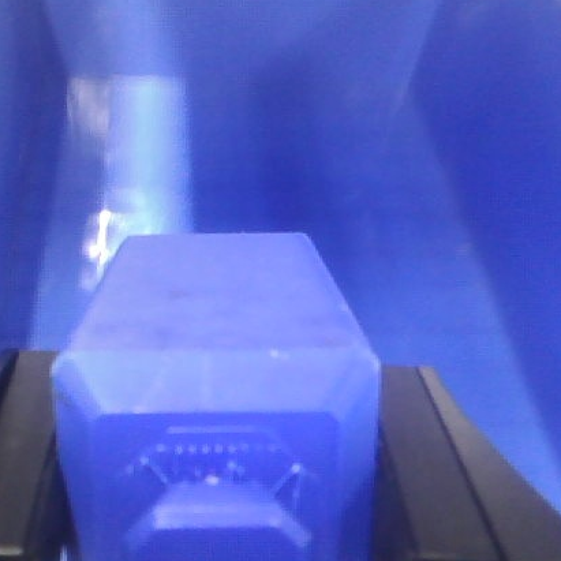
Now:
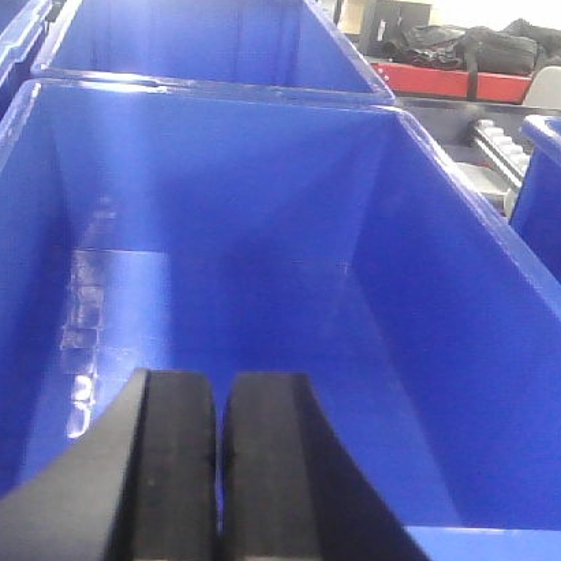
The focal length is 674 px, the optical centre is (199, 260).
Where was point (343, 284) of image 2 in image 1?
[401, 112]
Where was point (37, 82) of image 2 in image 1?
out of view
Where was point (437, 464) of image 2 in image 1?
[516, 352]
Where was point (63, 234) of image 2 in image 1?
[51, 63]
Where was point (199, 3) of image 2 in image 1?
out of view
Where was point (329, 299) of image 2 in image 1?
[384, 134]
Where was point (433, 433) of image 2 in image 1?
[513, 314]
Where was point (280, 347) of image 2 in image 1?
[324, 204]
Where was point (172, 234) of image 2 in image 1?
[187, 56]
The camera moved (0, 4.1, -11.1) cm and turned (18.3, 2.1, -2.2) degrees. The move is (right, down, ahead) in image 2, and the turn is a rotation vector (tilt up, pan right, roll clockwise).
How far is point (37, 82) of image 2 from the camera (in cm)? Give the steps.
In image 1: out of view, so can't triangulate
Estimated depth ≈ 60.8 cm
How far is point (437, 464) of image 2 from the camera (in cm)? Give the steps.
In image 1: (516, 352)
Lens distortion: small
Corrected for the turn = (516, 352) rotated by (-18.3, -2.1, 2.2) degrees = (509, 599)
Parallax in y = 599 - 464 = 135 px
Pixels from centre = 599 - 260 = 339 px
Depth = (focal length * move down - pixels from centre * move ahead) / parallax = (674 * 4.1 - 339 * (-11.1)) / 135 = (2763.4 - (-3762.9)) / 135 = 6526.3 / 135 = 48.3 cm
